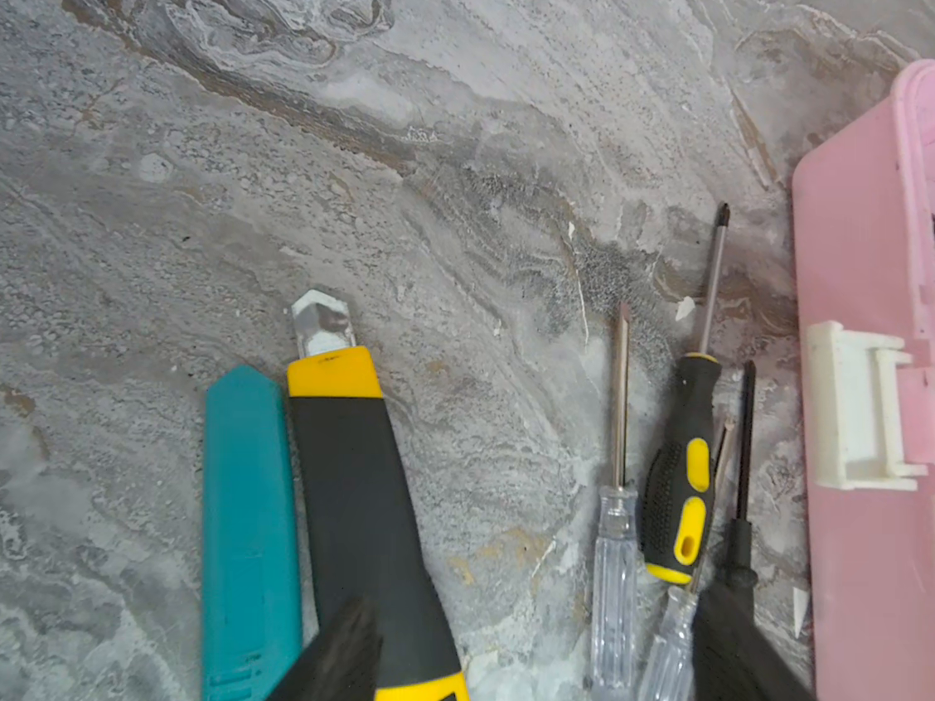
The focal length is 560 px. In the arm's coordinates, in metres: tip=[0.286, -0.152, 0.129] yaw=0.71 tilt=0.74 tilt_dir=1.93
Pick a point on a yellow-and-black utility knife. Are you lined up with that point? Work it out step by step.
Yellow-and-black utility knife: at (365, 552)
Where the gripper would land if lowered straight down: (430, 527)
Offset right in the image ≈ -0.024 m
Offset up in the image ≈ -0.005 m
Image right, in the arm's axes = (cos(yaw), sin(yaw)) = (cos(0.71), sin(0.71)) = (0.758, 0.652)
Image up, in the arm's axes = (-sin(yaw), cos(yaw)) = (-0.652, 0.758)
Move = offset right × image right + offset up × image up = -0.024 × (0.758, 0.652) + (-0.005) × (-0.652, 0.758) = (-0.015, -0.019) m
Goal = tip + move = (0.286, -0.152) + (-0.015, -0.019) = (0.271, -0.171) m
Distance to move = √((-0.015)² + (-0.019)²) = 0.024 m
Lined up (within 0.02 m)? 0.024 ≥ 0.02, so no
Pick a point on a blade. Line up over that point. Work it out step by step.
Blade: at (321, 317)
Where the gripper would land if lowered straight down: (430, 527)
Offset right in the image ≈ -0.043 m
Offset up in the image ≈ 0.070 m
Image right, in the arm's axes = (cos(yaw), sin(yaw)) = (cos(0.71), sin(0.71)) = (0.758, 0.652)
Image up, in the arm's axes = (-sin(yaw), cos(yaw)) = (-0.652, 0.758)
Move = offset right × image right + offset up × image up = -0.043 × (0.758, 0.652) + 0.070 × (-0.652, 0.758) = (-0.078, 0.025) m
Goal = tip + move = (0.286, -0.152) + (-0.078, 0.025) = (0.208, -0.127) m
Distance to move = √((-0.078)² + 0.025²) = 0.082 m
Lined up to begin with (within 0.02 m)? 0.082 ≥ 0.02, so no
